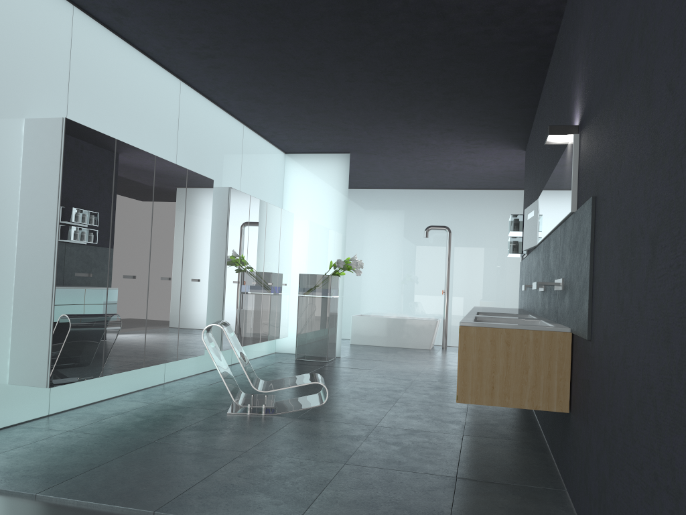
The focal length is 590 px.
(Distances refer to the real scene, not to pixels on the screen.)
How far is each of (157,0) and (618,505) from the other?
17.3ft

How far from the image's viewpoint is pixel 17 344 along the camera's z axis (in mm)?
4898

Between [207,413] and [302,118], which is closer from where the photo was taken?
[207,413]

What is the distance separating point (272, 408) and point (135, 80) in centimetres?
383

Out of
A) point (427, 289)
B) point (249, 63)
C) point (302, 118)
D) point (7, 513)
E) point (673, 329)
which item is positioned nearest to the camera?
point (673, 329)

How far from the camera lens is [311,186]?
36.6 ft

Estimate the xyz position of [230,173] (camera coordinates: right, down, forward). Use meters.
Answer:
(-1.69, -1.46, 8.96)

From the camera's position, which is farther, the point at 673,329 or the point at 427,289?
the point at 427,289

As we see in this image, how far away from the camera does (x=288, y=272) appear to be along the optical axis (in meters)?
10.5

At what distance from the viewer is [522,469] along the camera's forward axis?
4.40m

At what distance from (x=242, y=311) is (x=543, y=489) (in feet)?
17.9

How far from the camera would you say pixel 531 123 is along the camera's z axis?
863cm

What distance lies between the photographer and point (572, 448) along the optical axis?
3.79 m

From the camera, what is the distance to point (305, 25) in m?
5.71

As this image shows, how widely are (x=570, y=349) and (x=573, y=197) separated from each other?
3.34 ft

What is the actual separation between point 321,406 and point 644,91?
4789mm

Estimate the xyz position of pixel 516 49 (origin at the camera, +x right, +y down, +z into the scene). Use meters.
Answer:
(1.77, -2.25, 6.06)

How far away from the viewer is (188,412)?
5.81m

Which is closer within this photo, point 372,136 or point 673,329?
point 673,329

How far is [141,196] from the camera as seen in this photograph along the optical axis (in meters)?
5.99

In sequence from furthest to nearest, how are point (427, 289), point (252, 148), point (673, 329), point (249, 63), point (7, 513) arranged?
point (427, 289) → point (252, 148) → point (249, 63) → point (7, 513) → point (673, 329)

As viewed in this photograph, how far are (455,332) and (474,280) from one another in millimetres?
1330

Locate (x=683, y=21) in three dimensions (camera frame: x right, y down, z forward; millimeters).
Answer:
(1080, -788, 1883)
